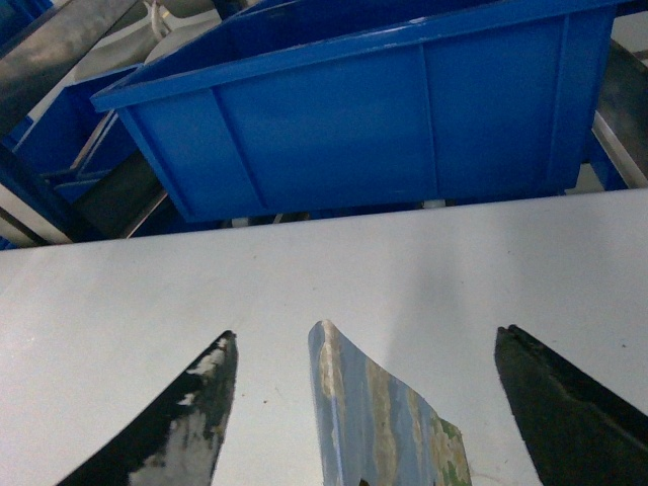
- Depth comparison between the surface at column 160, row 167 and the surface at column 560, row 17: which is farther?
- the surface at column 160, row 167
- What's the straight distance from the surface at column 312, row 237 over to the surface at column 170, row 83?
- 19.3 centimeters
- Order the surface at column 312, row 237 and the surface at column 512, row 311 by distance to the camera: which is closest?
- the surface at column 512, row 311
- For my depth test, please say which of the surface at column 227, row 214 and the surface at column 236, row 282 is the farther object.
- the surface at column 227, row 214
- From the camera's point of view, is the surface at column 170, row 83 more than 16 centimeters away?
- yes
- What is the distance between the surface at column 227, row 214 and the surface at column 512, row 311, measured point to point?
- 34.0 centimeters
